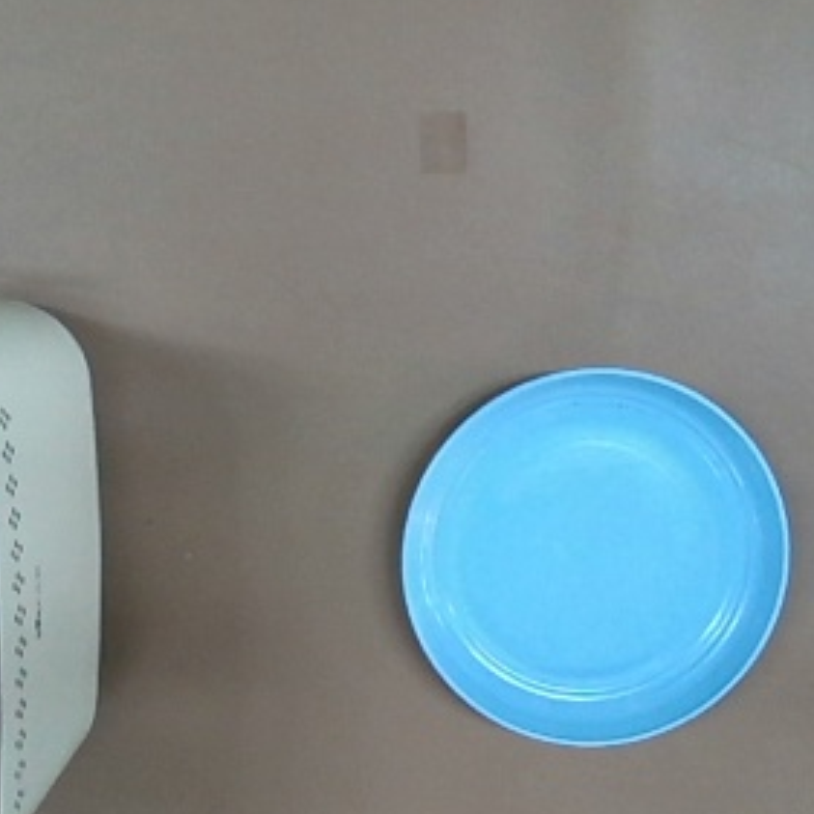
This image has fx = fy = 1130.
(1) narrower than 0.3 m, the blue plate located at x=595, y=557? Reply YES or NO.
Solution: YES
